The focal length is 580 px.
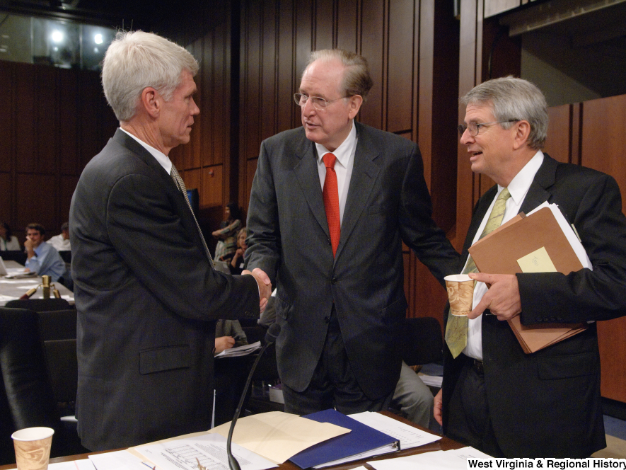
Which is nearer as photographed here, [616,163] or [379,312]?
[379,312]

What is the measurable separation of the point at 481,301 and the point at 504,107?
2.04 ft

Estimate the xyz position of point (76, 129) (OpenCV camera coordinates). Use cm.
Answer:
(-581, -258, 1419)

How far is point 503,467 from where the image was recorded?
120 centimetres

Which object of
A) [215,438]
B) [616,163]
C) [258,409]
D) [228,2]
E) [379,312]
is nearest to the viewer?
[215,438]

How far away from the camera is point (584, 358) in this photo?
1595 mm

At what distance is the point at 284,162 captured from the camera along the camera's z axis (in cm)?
217

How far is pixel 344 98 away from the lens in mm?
2120

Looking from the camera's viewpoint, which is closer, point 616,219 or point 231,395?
point 616,219

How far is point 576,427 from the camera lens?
1.58 m

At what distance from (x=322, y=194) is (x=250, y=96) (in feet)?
26.4

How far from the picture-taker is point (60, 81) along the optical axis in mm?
13919

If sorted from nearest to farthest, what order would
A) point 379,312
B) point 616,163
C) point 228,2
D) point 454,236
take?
point 379,312 < point 616,163 < point 454,236 < point 228,2

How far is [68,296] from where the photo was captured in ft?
17.0

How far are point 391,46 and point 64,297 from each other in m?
4.27

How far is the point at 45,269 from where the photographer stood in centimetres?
705

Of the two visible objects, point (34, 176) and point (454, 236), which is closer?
point (454, 236)

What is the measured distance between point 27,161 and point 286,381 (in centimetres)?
1375

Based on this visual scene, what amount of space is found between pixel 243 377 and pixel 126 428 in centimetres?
181

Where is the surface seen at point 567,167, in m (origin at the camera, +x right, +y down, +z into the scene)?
(0.75, -0.20, 1.70)

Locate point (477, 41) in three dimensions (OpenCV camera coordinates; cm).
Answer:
(146, -172, 515)

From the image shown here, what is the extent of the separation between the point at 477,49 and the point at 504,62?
0.92 feet

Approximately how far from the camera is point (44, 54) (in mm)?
13965
